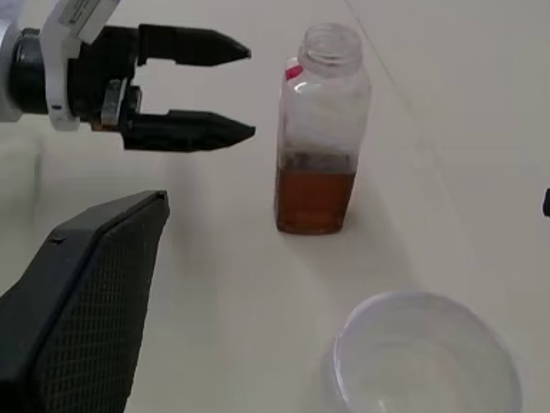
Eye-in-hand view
Query: From the camera, how far is point (16,173)?
1. 23.0 cm
2. 44.6 cm
Result: 2
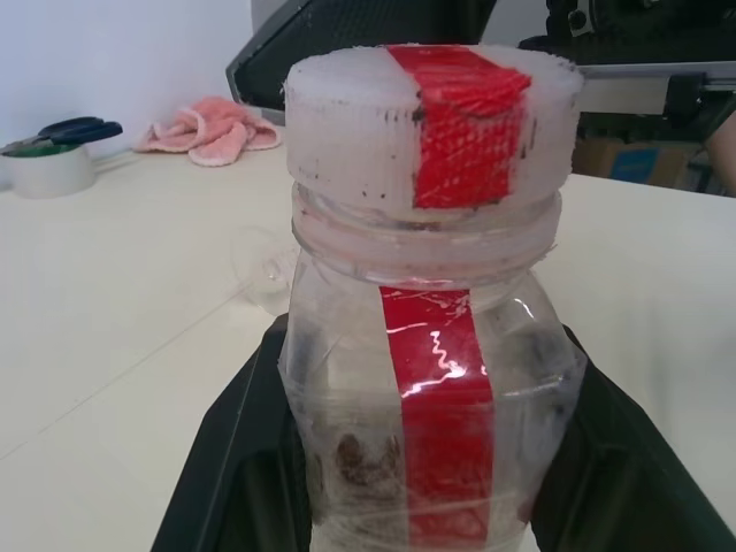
Query: From the camera, how far is point (401,258)?
1. 9.3 cm
2. 5.8 cm
Result: 2
